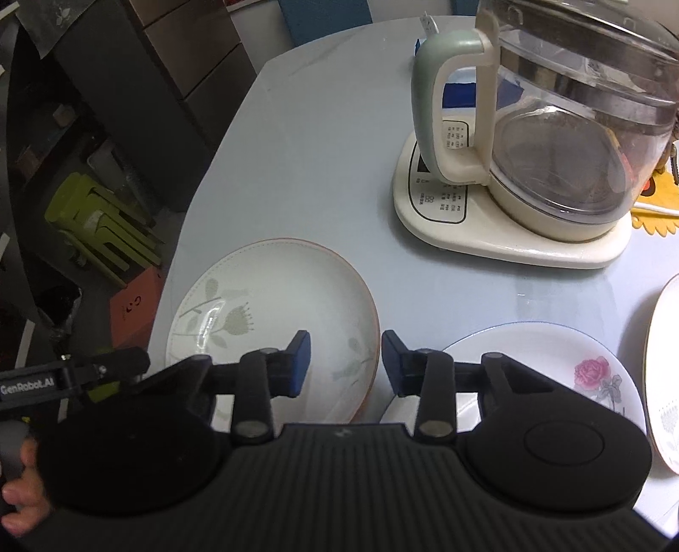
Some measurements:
Operator: The surface at (363, 44) — depth (millimetres)? Return JSON.
Robot: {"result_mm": 598}
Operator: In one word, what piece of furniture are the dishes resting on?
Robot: Table.
Operator: Is the rose plate at pixel (552, 365) more in the foreground than the surface at (529, 233)? Return JSON.
Robot: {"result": true}
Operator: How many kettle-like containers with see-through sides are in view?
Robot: There is one.
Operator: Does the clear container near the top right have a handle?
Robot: Yes, it has a pale handle on its left side.
Operator: Depth reading at the surface at (491, 443) (millimetres)? Return JSON.
Robot: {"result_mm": 47}
